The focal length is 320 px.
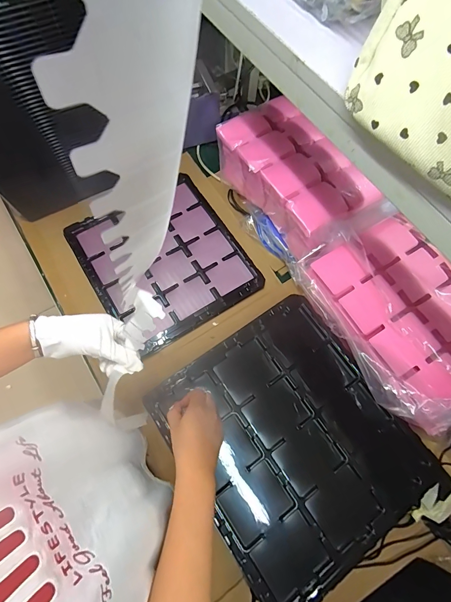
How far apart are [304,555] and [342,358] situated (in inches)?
11.71

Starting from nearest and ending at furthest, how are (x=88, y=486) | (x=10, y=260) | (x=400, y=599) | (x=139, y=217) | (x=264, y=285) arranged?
(x=139, y=217) → (x=88, y=486) → (x=400, y=599) → (x=264, y=285) → (x=10, y=260)

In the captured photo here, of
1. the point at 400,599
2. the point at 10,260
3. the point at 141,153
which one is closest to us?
the point at 141,153

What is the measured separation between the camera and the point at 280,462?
500 mm

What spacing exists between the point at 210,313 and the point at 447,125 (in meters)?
0.53

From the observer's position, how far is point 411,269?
561 mm

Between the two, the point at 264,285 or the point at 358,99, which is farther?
the point at 264,285

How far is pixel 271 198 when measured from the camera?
1.995 ft

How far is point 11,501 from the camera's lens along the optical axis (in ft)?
0.76

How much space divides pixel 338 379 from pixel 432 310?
19.4 cm

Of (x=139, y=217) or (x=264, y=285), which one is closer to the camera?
(x=139, y=217)

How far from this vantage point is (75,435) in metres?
0.35

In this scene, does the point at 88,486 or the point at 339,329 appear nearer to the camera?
the point at 88,486

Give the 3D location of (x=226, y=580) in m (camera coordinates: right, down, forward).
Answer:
(0.001, 0.473, 0.538)

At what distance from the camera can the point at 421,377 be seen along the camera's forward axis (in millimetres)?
501

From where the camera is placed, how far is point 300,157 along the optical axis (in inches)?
23.33

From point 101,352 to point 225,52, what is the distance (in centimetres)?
95.0

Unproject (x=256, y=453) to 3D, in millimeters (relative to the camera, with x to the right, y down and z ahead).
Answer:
(49, 240, 502)

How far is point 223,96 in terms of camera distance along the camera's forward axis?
81.0 cm

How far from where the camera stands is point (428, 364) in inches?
19.90

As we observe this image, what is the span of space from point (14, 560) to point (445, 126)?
414 mm

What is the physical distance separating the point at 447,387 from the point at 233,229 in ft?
1.71

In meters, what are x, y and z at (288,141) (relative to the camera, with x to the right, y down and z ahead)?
(0.118, -0.302, 0.602)
